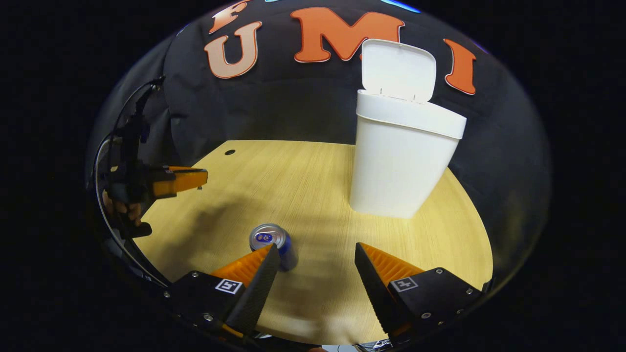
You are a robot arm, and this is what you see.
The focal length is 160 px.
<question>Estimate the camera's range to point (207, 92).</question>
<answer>439 mm</answer>
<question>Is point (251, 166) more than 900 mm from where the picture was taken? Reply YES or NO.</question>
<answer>NO</answer>
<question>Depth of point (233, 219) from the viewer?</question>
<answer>305 mm</answer>
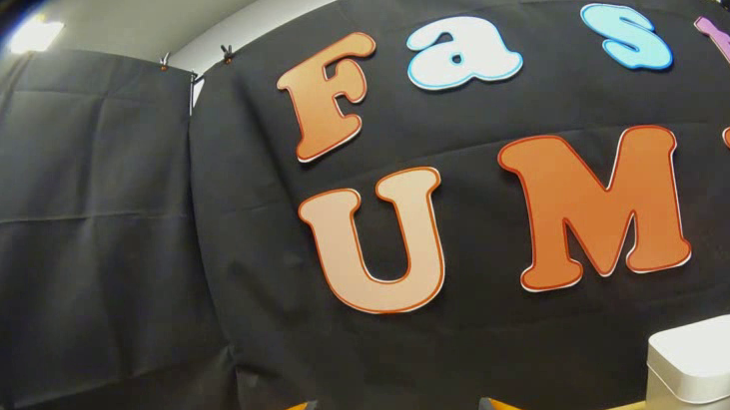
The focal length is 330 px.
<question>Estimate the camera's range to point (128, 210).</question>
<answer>680 mm</answer>
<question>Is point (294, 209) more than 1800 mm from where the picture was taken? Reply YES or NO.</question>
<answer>NO</answer>
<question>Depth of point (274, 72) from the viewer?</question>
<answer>839 mm</answer>
